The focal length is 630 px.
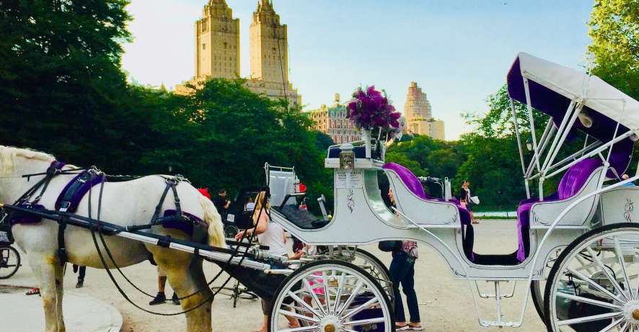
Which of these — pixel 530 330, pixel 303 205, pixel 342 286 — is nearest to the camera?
pixel 342 286

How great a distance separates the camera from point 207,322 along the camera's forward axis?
20.0 ft

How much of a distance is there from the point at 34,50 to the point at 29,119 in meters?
3.40

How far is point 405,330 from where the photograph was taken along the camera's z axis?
7.66m

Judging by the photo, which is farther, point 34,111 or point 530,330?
point 34,111

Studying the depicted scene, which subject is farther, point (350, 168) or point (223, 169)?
point (223, 169)

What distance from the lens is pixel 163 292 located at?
9882mm

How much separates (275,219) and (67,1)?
101 feet

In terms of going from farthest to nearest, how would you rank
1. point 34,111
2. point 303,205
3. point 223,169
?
1. point 223,169
2. point 34,111
3. point 303,205

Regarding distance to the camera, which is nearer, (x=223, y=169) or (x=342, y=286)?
(x=342, y=286)

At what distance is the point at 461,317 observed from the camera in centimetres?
855

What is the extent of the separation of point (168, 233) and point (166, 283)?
20.0 ft

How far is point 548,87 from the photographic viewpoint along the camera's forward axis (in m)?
5.77

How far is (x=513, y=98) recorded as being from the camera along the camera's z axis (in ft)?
20.7

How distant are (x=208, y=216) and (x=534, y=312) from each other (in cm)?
511

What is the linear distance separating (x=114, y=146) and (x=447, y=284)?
2414 centimetres

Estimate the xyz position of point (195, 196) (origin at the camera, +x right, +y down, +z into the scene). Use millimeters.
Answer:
(-1247, 310, 6282)

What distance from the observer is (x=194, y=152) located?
35.8 m

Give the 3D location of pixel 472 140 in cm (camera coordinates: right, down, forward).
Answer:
(881, -146, 3616)

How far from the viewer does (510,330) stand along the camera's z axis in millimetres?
7637

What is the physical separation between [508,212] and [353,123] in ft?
138

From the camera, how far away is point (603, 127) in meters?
6.13

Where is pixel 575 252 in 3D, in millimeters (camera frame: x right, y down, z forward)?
(2086, 703, 5116)
